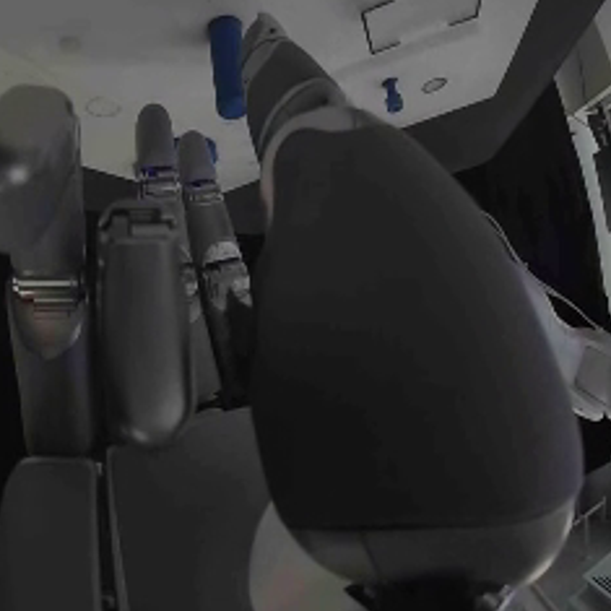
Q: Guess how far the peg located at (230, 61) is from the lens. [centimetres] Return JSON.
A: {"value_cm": 13.0}
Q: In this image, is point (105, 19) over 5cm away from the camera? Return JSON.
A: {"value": true}
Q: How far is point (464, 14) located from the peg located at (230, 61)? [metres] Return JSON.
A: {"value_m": 0.131}
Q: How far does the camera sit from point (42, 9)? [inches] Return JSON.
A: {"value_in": 3.5}
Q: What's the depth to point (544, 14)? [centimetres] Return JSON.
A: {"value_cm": 19.5}
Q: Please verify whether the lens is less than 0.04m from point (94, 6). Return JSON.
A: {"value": false}
